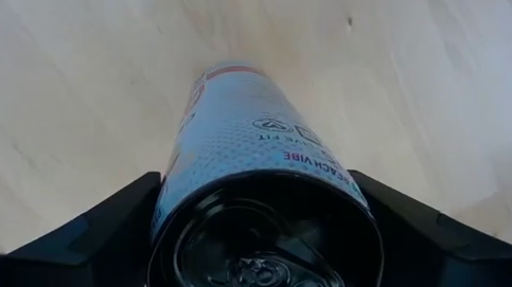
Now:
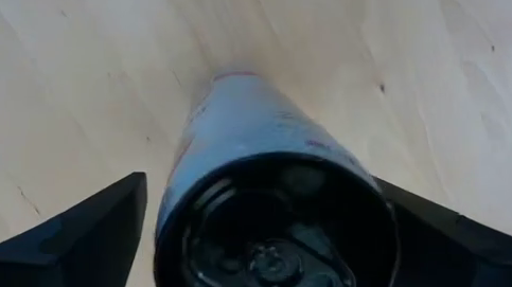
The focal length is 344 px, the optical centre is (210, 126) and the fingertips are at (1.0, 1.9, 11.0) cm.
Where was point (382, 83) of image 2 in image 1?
[350, 15]
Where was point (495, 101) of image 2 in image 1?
[459, 32]
